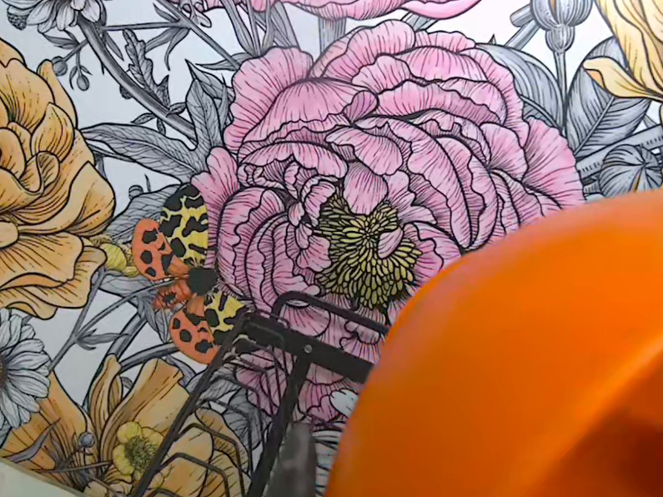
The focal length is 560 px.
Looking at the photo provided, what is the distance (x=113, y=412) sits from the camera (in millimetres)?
571

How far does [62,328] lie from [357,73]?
353 mm

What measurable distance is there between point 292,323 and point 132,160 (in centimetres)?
19.7

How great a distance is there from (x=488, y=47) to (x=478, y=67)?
0.02m

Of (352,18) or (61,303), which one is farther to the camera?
(61,303)

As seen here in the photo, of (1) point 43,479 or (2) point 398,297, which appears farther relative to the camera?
(1) point 43,479

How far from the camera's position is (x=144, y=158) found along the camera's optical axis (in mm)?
495

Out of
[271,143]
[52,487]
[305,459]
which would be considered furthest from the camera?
[52,487]

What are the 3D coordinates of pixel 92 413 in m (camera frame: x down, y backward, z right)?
(0.140, -0.575, -0.227)

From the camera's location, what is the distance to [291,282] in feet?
1.69

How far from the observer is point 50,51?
47.4 cm

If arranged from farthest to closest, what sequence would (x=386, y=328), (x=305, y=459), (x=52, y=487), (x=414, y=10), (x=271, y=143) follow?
1. (x=52, y=487)
2. (x=386, y=328)
3. (x=271, y=143)
4. (x=414, y=10)
5. (x=305, y=459)

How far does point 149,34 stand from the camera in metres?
0.46

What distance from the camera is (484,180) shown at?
472mm

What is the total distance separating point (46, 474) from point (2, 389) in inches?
3.52

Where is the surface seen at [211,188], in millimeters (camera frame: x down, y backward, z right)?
(-53, -497, -106)

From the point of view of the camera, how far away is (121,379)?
56.0 centimetres

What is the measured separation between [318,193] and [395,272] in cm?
9.3

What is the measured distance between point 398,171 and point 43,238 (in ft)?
1.08

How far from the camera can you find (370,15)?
1.448ft

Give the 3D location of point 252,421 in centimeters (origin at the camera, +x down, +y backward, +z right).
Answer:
(14.3, -55.8, -7.3)

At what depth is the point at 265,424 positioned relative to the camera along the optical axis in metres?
0.56
